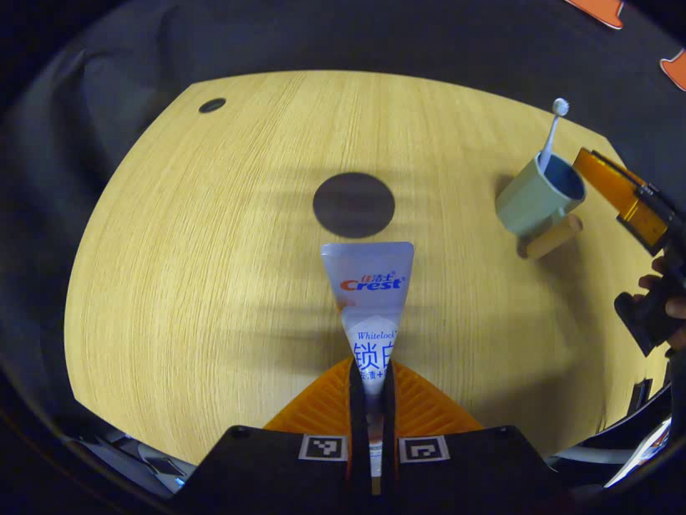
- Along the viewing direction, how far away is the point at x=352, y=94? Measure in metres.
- 0.351 metres
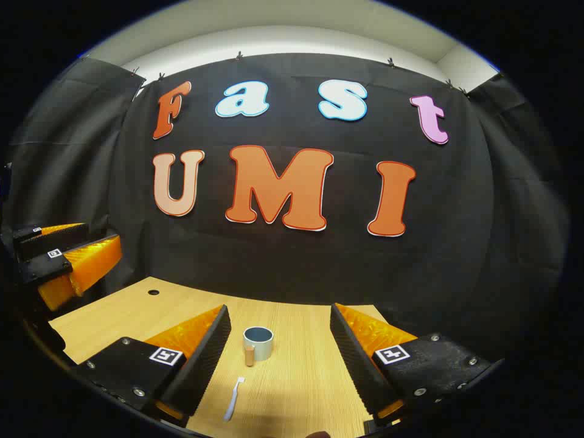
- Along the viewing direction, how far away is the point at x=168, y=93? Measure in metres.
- 0.758 metres
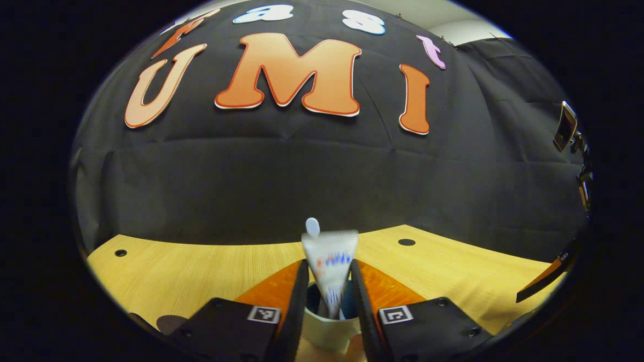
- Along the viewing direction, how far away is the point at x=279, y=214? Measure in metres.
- 0.448 metres
